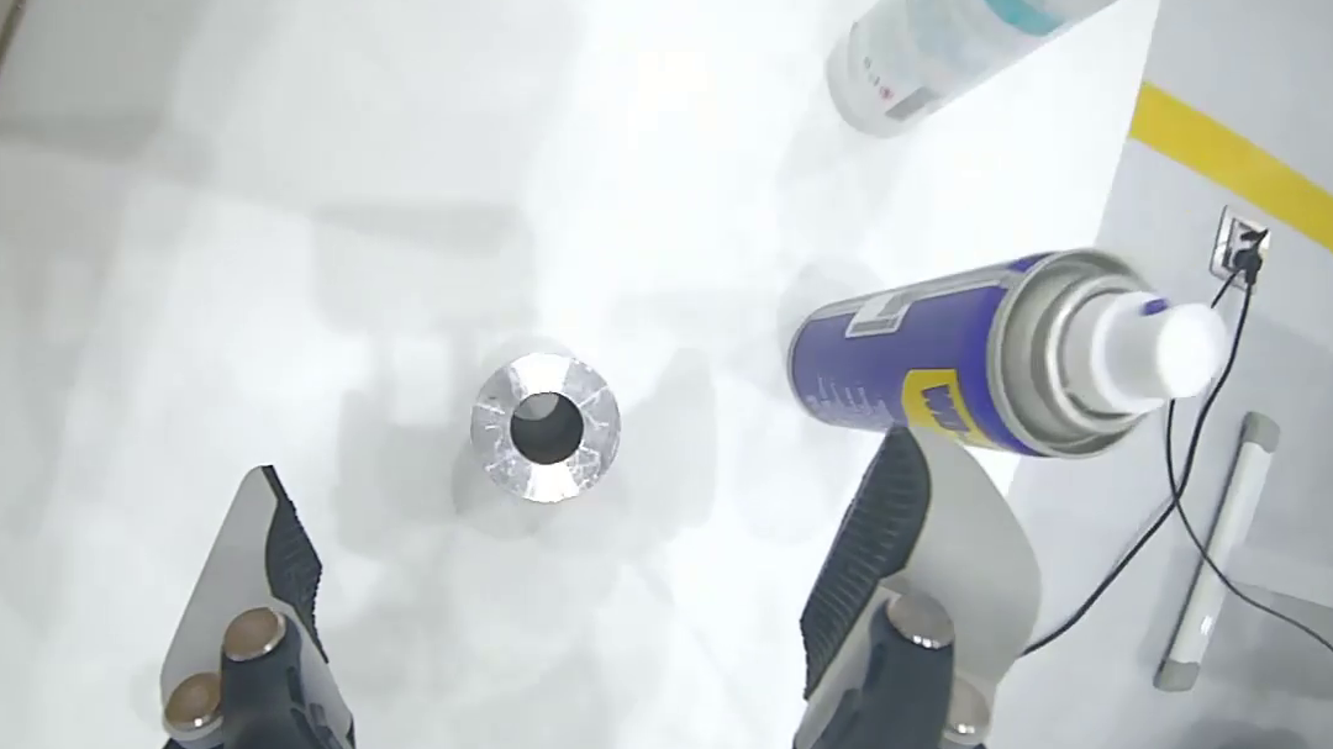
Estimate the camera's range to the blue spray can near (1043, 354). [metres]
0.114
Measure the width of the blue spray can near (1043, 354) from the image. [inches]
1.6
